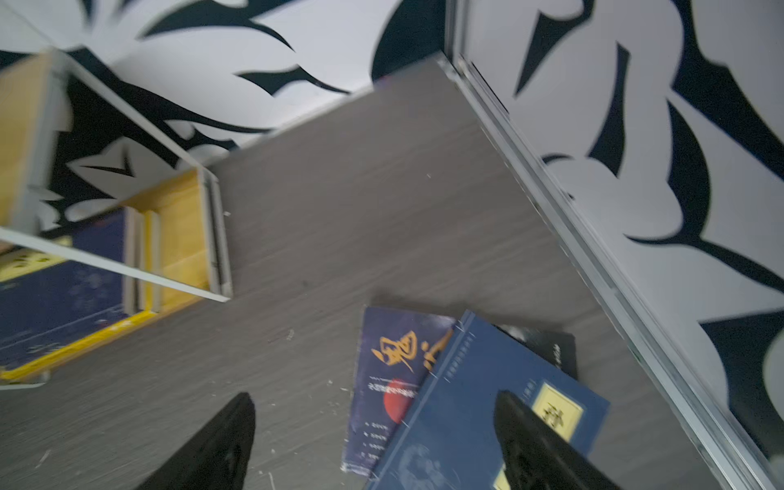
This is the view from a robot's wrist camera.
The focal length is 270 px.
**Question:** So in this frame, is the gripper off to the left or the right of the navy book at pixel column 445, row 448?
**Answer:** Left

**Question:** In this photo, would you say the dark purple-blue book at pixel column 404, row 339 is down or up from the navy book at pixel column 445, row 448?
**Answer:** Up

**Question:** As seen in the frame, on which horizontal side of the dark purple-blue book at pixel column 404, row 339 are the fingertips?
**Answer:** Left

